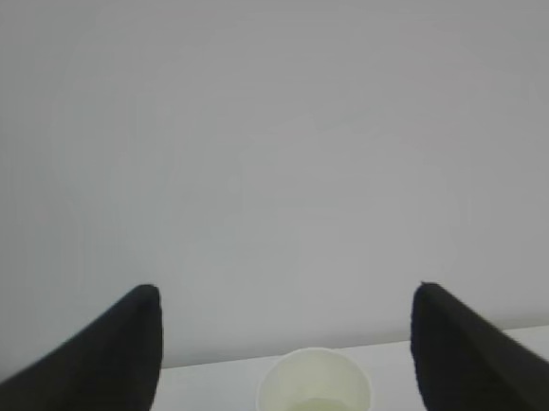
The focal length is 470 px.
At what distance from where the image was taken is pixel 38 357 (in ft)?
1.75

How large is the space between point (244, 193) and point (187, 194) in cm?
5.5

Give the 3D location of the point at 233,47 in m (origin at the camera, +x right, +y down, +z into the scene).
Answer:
(-0.034, -0.133, 0.391)

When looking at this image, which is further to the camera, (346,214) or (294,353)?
(346,214)

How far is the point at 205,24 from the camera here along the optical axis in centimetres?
38.1

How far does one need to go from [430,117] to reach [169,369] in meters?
0.39

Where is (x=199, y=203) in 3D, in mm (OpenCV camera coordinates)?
(-73, -2, 457)

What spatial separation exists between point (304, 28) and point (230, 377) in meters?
0.36

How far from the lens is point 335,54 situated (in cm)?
39.6

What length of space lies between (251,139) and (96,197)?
0.528 ft

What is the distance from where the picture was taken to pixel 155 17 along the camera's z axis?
0.38 metres

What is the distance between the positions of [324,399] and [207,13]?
32.2cm

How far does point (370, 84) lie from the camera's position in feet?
1.34

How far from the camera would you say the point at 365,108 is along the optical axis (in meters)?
0.42

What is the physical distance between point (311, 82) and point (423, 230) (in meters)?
0.20

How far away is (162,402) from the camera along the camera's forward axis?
48.9cm

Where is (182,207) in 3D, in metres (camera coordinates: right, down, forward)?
(-0.090, 0.002, 0.459)

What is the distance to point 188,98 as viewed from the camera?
409 mm

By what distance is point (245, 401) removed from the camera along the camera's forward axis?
0.48 meters

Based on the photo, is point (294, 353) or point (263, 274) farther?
point (263, 274)
